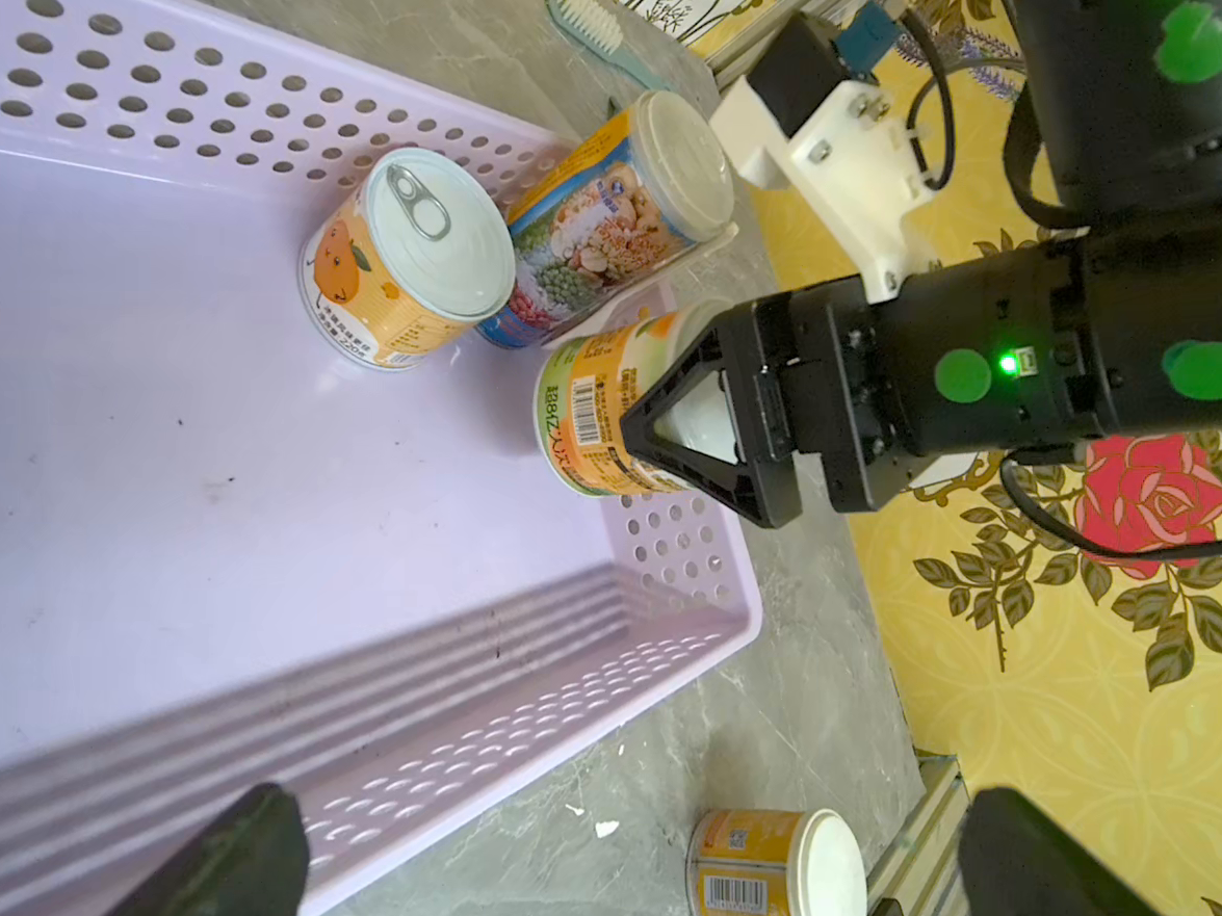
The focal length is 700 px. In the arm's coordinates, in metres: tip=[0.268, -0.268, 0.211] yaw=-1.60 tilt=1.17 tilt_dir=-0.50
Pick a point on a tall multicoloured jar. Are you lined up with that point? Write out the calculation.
Tall multicoloured jar: pixel (614, 223)
Going straight down, the gripper lands at: (142, 825)
Offset right in the image ≈ 0.094 m
Offset up in the image ≈ 0.228 m
Image right, in the arm's axes = (cos(yaw), sin(yaw)) = (cos(-1.60), sin(-1.60)) = (-0.029, -1.000)
Image up, in the arm's axes = (-sin(yaw), cos(yaw)) = (1.000, -0.029)
Move = offset right × image right + offset up × image up = 0.094 × (-0.029, -1.000) + 0.228 × (1.000, -0.029) = (0.225, -0.101) m
Goal = tip + move = (0.268, -0.268) + (0.225, -0.101) = (0.493, -0.369) m
Distance to move = √(0.225² + (-0.101)²) = 0.247 m
Lined up (within 0.02 m)? 0.247 ≥ 0.02, so no
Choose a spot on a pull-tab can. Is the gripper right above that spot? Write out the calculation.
Pull-tab can: pixel (406, 259)
Going straight down, the gripper lands at: (142, 825)
Offset right in the image ≈ 0.023 m
Offset up in the image ≈ 0.193 m
Image right, in the arm's axes = (cos(yaw), sin(yaw)) = (cos(-1.60), sin(-1.60)) = (-0.029, -1.000)
Image up, in the arm's axes = (-sin(yaw), cos(yaw)) = (1.000, -0.029)
Move = offset right × image right + offset up × image up = 0.023 × (-0.029, -1.000) + 0.193 × (1.000, -0.029) = (0.192, -0.029) m
Goal = tip + move = (0.268, -0.268) + (0.192, -0.029) = (0.460, -0.297) m
Distance to move = √(0.192² + (-0.029)²) = 0.194 m
Lined up (within 0.02 m)? 0.194 ≥ 0.02, so no
